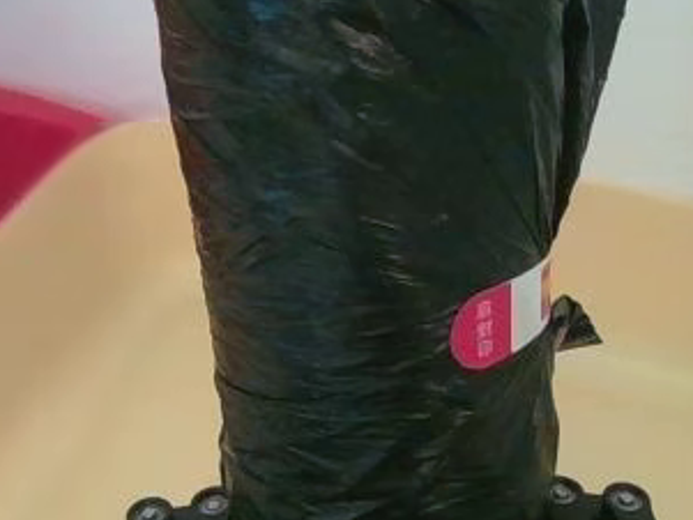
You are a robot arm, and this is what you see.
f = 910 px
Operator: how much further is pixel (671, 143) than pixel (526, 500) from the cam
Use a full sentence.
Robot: Subtracting the depth of pixel (526, 500) from that of pixel (671, 143) gives 17.9 centimetres.
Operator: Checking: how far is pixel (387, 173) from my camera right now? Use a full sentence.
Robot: Pixel (387, 173) sits 9.5 centimetres from the camera.
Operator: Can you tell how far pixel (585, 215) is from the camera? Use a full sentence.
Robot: Relative to the camera, pixel (585, 215) sits at a depth of 33.3 centimetres.
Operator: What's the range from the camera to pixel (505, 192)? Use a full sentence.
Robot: The image puts pixel (505, 192) at a depth of 10.1 centimetres.
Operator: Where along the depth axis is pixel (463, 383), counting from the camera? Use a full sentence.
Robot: Judging by eye, pixel (463, 383) is 11.0 centimetres from the camera.
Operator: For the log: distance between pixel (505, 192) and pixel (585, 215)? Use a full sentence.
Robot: A string stretched from pixel (505, 192) to pixel (585, 215) would measure 24.2 centimetres.
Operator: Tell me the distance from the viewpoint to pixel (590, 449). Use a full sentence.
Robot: Pixel (590, 449) is at a depth of 32.8 centimetres.
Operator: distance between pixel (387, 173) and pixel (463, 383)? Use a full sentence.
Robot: From pixel (387, 173) to pixel (463, 383) it is 3.0 centimetres.
